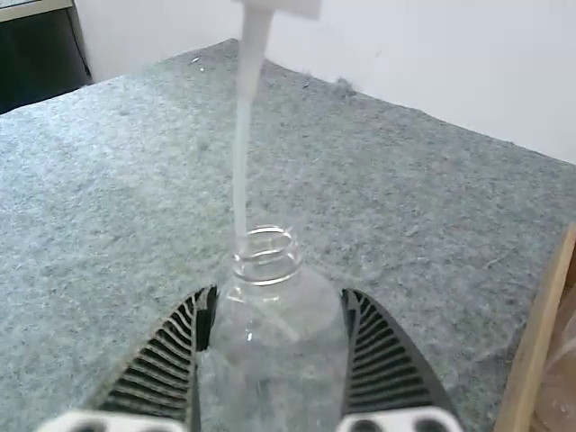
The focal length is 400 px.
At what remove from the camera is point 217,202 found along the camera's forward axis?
381mm

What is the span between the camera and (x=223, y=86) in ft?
1.871

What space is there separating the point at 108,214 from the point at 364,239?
0.765ft

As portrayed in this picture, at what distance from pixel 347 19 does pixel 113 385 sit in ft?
1.698

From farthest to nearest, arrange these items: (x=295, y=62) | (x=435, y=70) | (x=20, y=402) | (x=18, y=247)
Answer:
(x=295, y=62) → (x=435, y=70) → (x=18, y=247) → (x=20, y=402)

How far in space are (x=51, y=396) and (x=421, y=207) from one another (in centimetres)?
31.3

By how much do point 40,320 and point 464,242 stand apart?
32.6 cm

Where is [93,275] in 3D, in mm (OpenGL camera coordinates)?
(-158, -46, -317)

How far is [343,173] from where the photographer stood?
0.411 meters

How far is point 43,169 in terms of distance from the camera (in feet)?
1.406

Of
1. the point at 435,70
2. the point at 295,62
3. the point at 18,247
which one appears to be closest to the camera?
the point at 18,247

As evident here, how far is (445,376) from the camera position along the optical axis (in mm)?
251

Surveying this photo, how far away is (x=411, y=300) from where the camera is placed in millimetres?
295

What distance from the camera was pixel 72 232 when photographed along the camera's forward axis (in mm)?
355

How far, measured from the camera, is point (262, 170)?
1.375ft

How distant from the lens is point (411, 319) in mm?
282

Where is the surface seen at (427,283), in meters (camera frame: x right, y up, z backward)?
(0.099, -0.050, -0.306)

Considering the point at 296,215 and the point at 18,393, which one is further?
the point at 296,215

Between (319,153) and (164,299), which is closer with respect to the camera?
(164,299)

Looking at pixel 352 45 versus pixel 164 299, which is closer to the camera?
pixel 164 299

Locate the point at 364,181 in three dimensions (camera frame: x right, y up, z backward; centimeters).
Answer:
(6.8, 3.5, -40.0)

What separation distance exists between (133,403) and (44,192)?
38.9cm

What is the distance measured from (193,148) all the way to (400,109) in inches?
10.16
